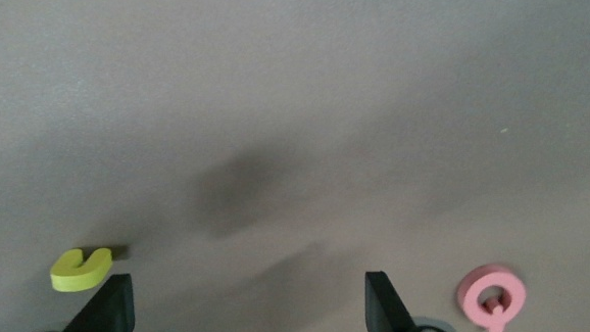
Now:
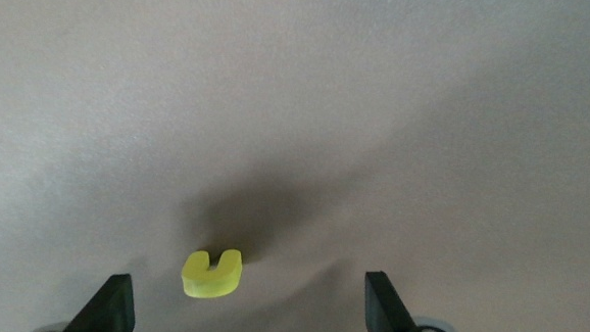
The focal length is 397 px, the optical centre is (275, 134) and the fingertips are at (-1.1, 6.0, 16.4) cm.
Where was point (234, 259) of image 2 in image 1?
[102, 257]
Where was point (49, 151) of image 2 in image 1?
out of view
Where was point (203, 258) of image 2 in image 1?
[74, 257]
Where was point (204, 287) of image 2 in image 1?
[70, 282]
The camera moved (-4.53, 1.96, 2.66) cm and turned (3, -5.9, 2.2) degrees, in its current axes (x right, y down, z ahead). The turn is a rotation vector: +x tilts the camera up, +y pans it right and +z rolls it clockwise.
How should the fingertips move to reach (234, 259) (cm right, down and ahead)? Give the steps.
In image 1: (102, 257)
Lens distortion: small
Corrected for the turn = (102, 257) rotated by (-3, 5.9, -2.2) degrees = (151, 281)
Disparity in x = 151 - 234 = -83 px
Pixels from centre = 151 - 275 = -124 px
Depth = (focal length * move right - pixels from centre * move ahead) / disparity = (397 * (-4.53) - (-124) * 2.66) / (-83) = (-1798.41 - (-329.84)) / (-83) = -1468.57 / (-83) = 17.7 cm
Right of the camera = (x - centre x) * depth / focal length = (234 - 275) * 17.7 / 397 = -1.8 cm
Down from the camera = (y - centre y) * depth / focal length = (259 - 134) * 17.7 / 397 = 5.6 cm
Offset = (right, down, depth) - fingertips = (-1.8, 5.6, 17.7) - (-1.1, 6.0, 16.4) = (-0.7, -0.4, 1.3) cm
Would closing now pinch that exact spot? maybe
